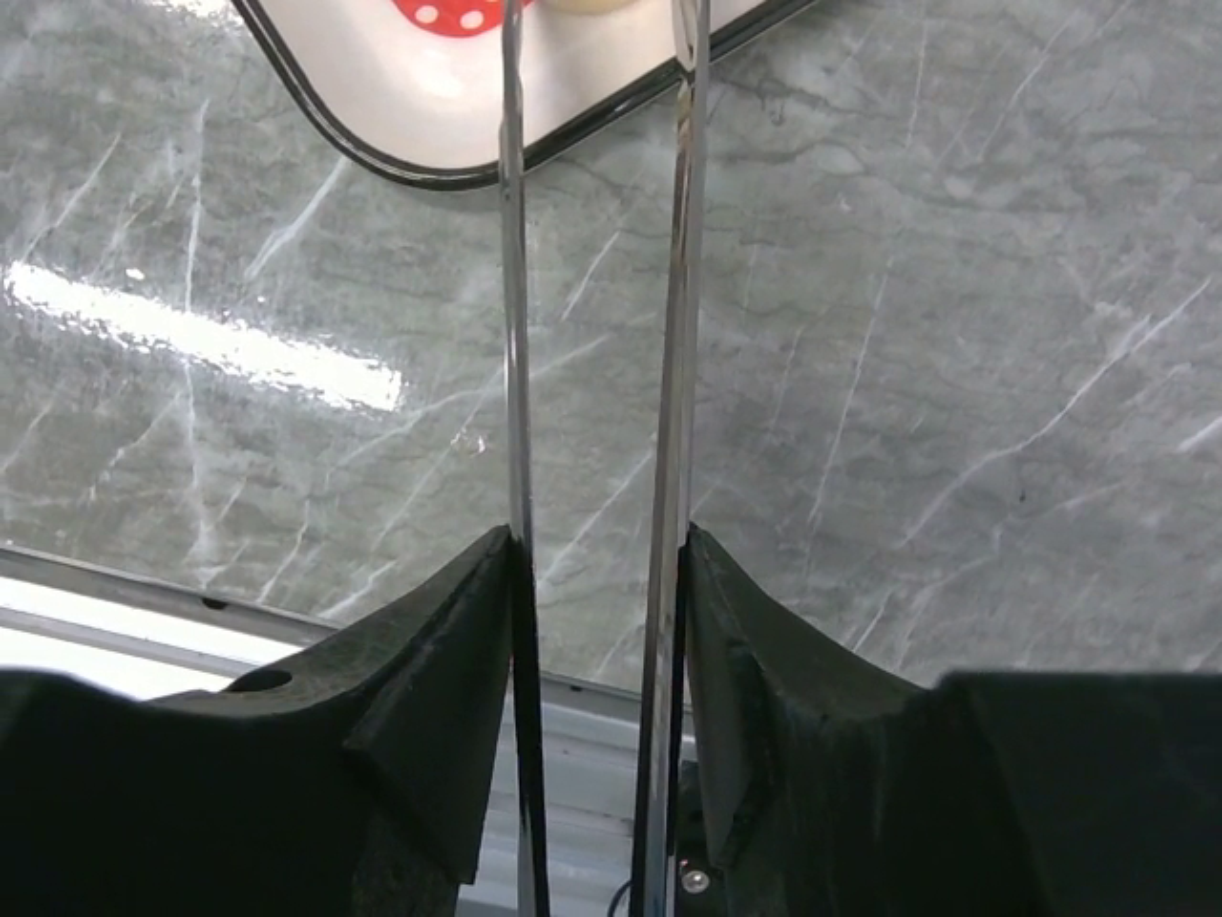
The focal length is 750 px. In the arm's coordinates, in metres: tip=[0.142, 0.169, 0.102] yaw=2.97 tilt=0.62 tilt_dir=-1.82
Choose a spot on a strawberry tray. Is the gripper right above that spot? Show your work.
Strawberry tray: pixel (440, 94)
Spot straight below the gripper: (595, 437)
Gap right in the image: about -0.043 m
Gap up in the image: about 0.100 m
Image right, in the arm's axes = (cos(yaw), sin(yaw)) = (cos(2.97), sin(2.97)) = (-0.985, 0.171)
Image up, in the arm's axes = (-sin(yaw), cos(yaw)) = (-0.171, -0.985)
Move = gap right * image right + gap up * image up = -0.043 * (-0.985, 0.171) + 0.100 * (-0.171, -0.985) = (0.025, -0.106) m
New position = tip + move = (0.142, 0.169) + (0.025, -0.106) = (0.167, 0.063) m
Distance to move = sqrt(0.025^2 + (-0.106)^2) = 0.109 m
Lined up (within 0.02 m)? 0.109 >= 0.02, so no
